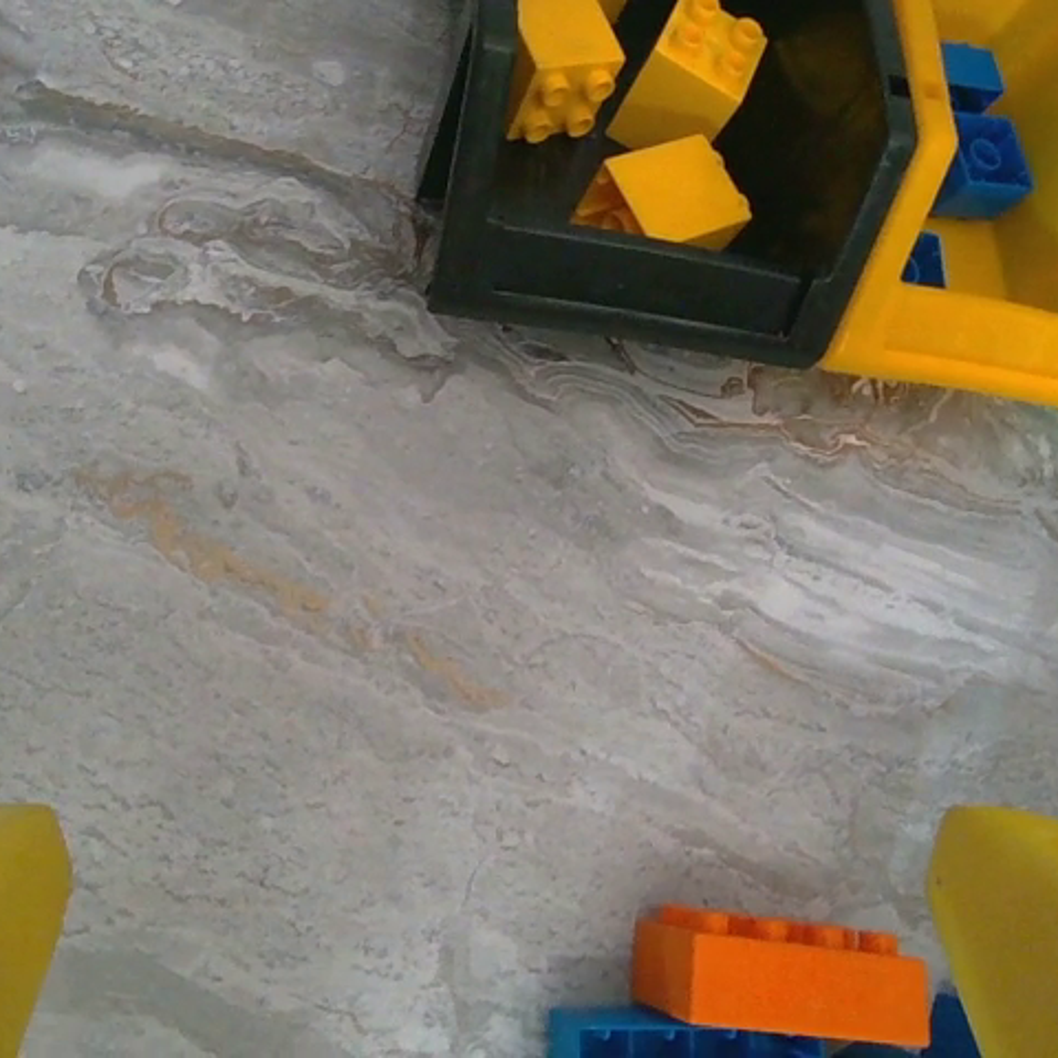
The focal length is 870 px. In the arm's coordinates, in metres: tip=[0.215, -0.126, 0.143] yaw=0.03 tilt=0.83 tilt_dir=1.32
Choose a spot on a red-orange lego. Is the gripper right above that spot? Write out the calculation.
Red-orange lego: at (710, 968)
Spot straight below the gripper: (339, 843)
Offset right in the image ≈ 0.082 m
Offset up in the image ≈ -0.027 m
Image right, in the arm's axes = (cos(yaw), sin(yaw)) = (cos(0.03), sin(0.03)) = (1.000, 0.030)
Image up, in the arm's axes = (-sin(yaw), cos(yaw)) = (-0.030, 1.000)
Move = offset right × image right + offset up × image up = 0.082 × (1.000, 0.030) + (-0.027) × (-0.030, 1.000) = (0.083, -0.025) m
Target = tip + move = (0.215, -0.126) + (0.083, -0.025) = (0.298, -0.151) m
Distance to move = √(0.083² + (-0.025)²) = 0.087 m
Lined up (within 0.02 m)? 0.087 ≥ 0.02, so no
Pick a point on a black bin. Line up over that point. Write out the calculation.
Black bin: at (818, 142)
Spot straight below the gripper: (339, 843)
Offset right in the image ≈ 0.120 m
Offset up in the image ≈ 0.193 m
Image right, in the arm's axes = (cos(yaw), sin(yaw)) = (cos(0.03), sin(0.03)) = (1.000, 0.030)
Image up, in the arm's axes = (-sin(yaw), cos(yaw)) = (-0.030, 1.000)
Move = offset right × image right + offset up × image up = 0.120 × (1.000, 0.030) + 0.193 × (-0.030, 1.000) = (0.114, 0.197) m
Target = tip + move = (0.215, -0.126) + (0.114, 0.197) = (0.329, 0.071) m
Distance to move = √(0.114² + 0.197²) = 0.228 m
Lined up before moving (within 0.02 m)? 0.228 ≥ 0.02, so no
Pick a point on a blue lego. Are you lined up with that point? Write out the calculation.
Blue lego: at (990, 177)
Spot straight below the gripper: (339, 843)
Offset right in the image ≈ 0.217 m
Offset up in the image ≈ 0.228 m
Image right, in the arm's axes = (cos(yaw), sin(yaw)) = (cos(0.03), sin(0.03)) = (1.000, 0.030)
Image up, in the arm's axes = (-sin(yaw), cos(yaw)) = (-0.030, 1.000)
Move = offset right × image right + offset up × image up = 0.217 × (1.000, 0.030) + 0.228 × (-0.030, 1.000) = (0.210, 0.235) m
Target = tip + move = (0.215, -0.126) + (0.210, 0.235) = (0.425, 0.109) m
Distance to move = √(0.210² + 0.235²) = 0.315 m
Lined up (within 0.02 m)? 0.315 ≥ 0.02, so no
